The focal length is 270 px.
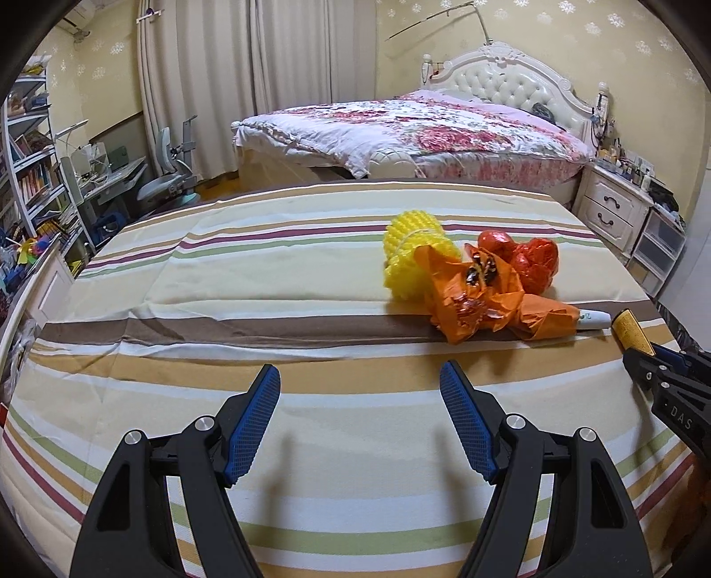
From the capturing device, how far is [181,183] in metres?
1.609

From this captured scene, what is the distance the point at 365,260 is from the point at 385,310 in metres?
0.058

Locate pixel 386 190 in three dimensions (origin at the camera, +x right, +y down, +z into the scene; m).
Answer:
(0.036, -0.141, 0.337)

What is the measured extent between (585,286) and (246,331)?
29.7 centimetres

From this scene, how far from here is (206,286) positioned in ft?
0.693

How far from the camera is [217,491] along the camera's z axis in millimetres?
46

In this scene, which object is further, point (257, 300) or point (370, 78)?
point (370, 78)

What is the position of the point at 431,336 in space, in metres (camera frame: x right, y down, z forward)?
(0.046, 0.024, 0.168)

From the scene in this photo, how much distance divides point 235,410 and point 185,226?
325mm

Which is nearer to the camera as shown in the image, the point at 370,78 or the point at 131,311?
the point at 131,311

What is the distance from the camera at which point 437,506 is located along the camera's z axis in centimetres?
9.6

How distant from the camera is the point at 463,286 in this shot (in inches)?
5.52

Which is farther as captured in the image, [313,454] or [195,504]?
[313,454]

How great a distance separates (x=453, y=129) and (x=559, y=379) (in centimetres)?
80.4

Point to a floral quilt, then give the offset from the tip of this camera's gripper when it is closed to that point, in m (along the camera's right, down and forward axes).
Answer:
(422, 129), offset (0.174, -0.496, 0.497)

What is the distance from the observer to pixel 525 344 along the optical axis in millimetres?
158

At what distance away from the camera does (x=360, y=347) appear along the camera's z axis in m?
0.165

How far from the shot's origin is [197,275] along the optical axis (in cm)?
22.3
